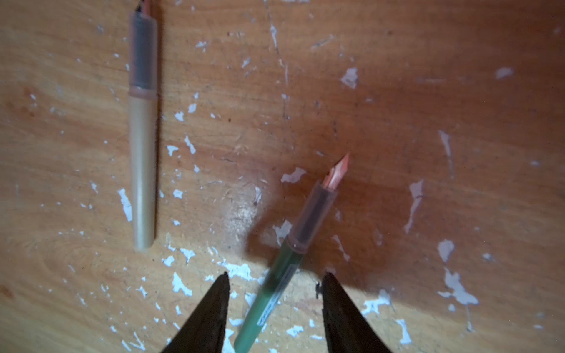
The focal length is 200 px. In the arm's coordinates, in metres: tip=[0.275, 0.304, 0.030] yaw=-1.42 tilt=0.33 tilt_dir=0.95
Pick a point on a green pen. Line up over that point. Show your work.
Green pen: at (295, 245)
Where the gripper would land: (276, 275)
Gap right in the image ≈ 0.009 m
Gap up in the image ≈ 0.017 m
Image right, in the arm's axes = (cos(yaw), sin(yaw)) = (cos(-1.42), sin(-1.42)) = (0.150, -0.989)
Image up, in the arm's axes = (-sin(yaw), cos(yaw)) = (0.989, 0.150)
Move = gap right · image right + gap up · image up = 0.009 · (0.150, -0.989) + 0.017 · (0.989, 0.150) = (0.018, -0.006) m
Goal = tip + move = (0.275, 0.304) + (0.018, -0.006) = (0.293, 0.298) m
Distance to move = √(0.018² + (-0.006)²) = 0.019 m
Lined up to begin with (within 0.02 m)? 0.019 < 0.02, so yes
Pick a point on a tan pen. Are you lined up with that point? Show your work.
Tan pen: at (142, 22)
Where the gripper would land: (276, 275)
Gap right in the image ≈ -0.058 m
Gap up in the image ≈ 0.109 m
Image right, in the arm's axes = (cos(yaw), sin(yaw)) = (cos(-1.42), sin(-1.42)) = (0.150, -0.989)
Image up, in the arm's axes = (-sin(yaw), cos(yaw)) = (0.989, 0.150)
Move = gap right · image right + gap up · image up = -0.058 · (0.150, -0.989) + 0.109 · (0.989, 0.150) = (0.099, 0.074) m
Goal = tip + move = (0.275, 0.304) + (0.099, 0.074) = (0.374, 0.378) m
Distance to move = √(0.099² + 0.074²) = 0.124 m
Lined up (within 0.02 m)? 0.124 ≥ 0.02, so no
